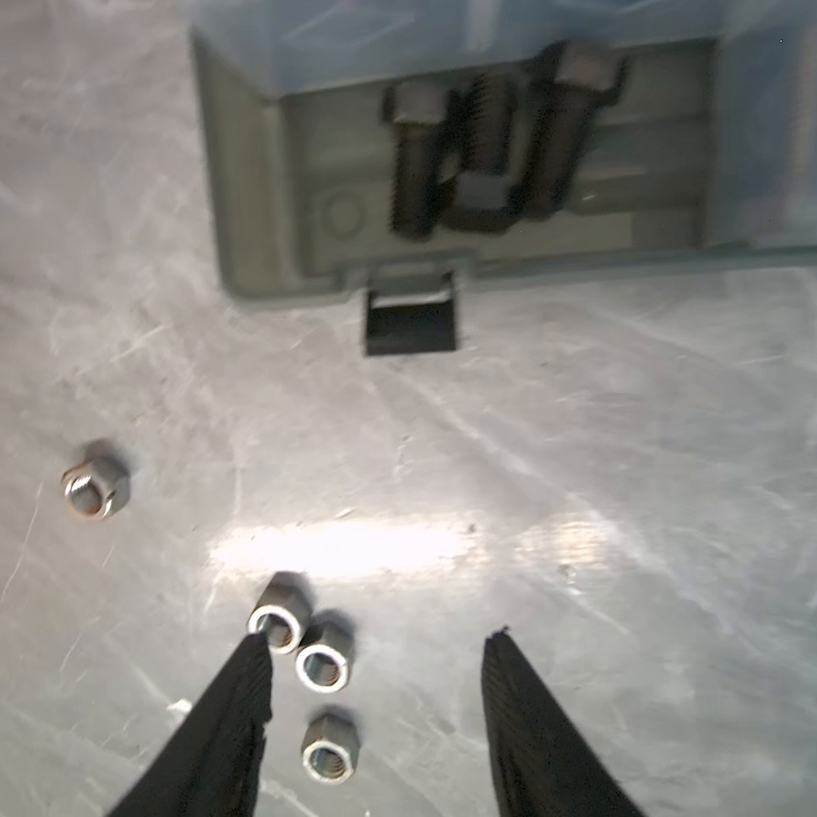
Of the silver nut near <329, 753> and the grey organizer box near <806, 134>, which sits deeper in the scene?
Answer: the silver nut
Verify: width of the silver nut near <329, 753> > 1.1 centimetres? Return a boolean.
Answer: true
